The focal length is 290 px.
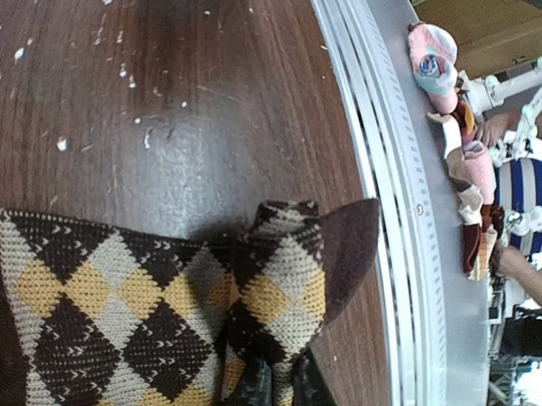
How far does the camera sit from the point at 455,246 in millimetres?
317

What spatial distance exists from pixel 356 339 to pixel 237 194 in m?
0.110

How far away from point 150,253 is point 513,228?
0.956m

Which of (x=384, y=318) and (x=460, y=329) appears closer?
(x=384, y=318)

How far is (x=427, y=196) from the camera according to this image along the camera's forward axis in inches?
10.42

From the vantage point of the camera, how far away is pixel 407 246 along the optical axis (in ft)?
0.707

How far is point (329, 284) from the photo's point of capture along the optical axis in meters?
0.081

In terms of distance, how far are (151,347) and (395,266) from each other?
17.6 centimetres

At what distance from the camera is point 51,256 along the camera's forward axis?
0.203ft

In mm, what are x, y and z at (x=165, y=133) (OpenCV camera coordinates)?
(-42, -29, 98)

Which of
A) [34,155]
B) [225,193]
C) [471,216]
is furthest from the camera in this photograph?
[471,216]

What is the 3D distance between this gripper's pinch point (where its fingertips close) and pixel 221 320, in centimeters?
2.6

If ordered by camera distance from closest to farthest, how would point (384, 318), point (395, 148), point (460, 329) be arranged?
point (384, 318)
point (395, 148)
point (460, 329)

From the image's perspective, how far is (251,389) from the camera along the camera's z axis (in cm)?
6.6

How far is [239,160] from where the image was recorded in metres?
0.119

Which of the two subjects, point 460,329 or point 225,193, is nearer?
point 225,193

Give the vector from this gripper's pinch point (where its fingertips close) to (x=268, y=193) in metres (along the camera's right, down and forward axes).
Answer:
(-0.005, -0.061, 0.034)

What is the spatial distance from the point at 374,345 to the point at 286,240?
138mm

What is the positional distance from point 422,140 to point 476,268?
0.789 ft

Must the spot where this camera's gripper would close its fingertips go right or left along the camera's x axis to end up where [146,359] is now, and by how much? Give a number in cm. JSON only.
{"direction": "left", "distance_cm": 4.3}

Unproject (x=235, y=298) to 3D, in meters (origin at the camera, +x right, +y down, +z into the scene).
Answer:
(-0.013, 0.026, 0.082)

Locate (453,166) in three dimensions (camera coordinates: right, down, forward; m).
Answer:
(0.245, -0.063, 0.344)

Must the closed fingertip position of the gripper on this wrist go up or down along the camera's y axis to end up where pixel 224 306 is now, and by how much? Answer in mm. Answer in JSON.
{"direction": "up", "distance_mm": 19}

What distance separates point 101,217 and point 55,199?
0.64 inches

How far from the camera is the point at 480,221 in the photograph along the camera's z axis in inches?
14.72

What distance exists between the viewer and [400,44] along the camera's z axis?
33.9cm

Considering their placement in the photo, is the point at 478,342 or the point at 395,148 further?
the point at 478,342
